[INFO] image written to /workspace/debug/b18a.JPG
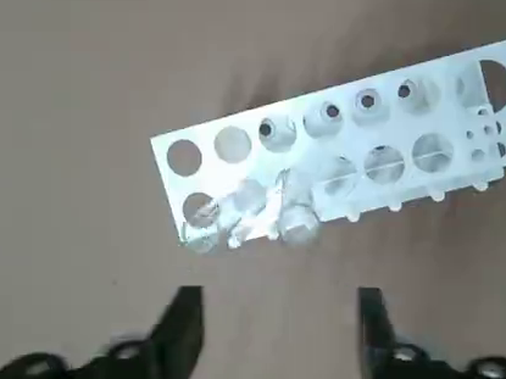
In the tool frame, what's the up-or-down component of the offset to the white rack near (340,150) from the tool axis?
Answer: Up: 1.5 inches
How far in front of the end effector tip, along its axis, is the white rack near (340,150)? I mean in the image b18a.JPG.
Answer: About 5.0 inches
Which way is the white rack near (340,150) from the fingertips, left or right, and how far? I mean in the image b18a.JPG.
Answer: Right: 1.0 inches
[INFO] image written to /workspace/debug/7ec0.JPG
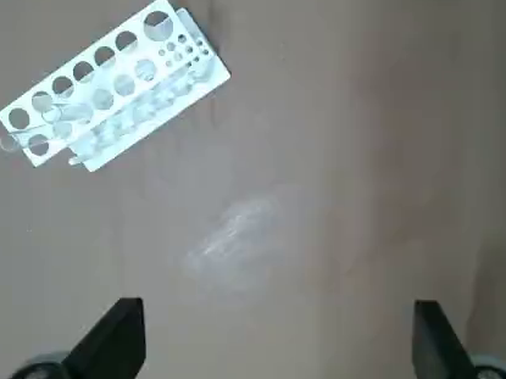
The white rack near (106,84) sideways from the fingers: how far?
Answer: Left: 8.1 inches
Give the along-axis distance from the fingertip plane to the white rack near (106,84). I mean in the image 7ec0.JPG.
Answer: About 13.6 inches
